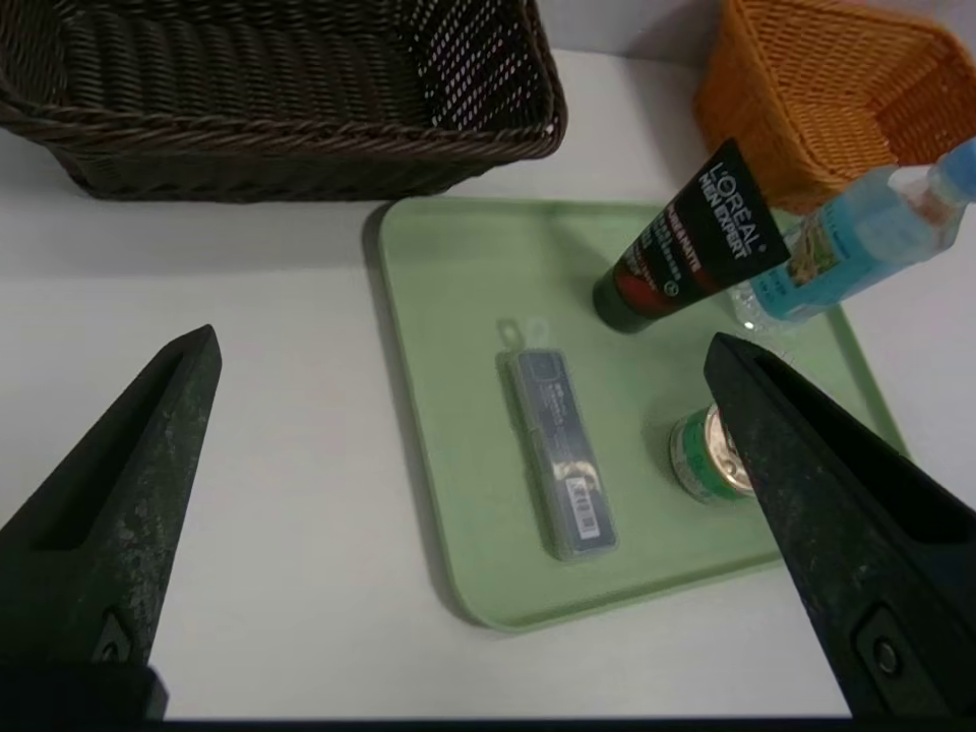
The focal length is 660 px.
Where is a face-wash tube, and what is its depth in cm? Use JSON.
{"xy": [711, 242], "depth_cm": 37.0}
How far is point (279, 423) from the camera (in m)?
0.35
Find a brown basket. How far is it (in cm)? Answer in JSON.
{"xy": [214, 100], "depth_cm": 40.7}
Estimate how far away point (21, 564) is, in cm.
7.0
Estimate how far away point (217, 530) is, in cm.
32.0
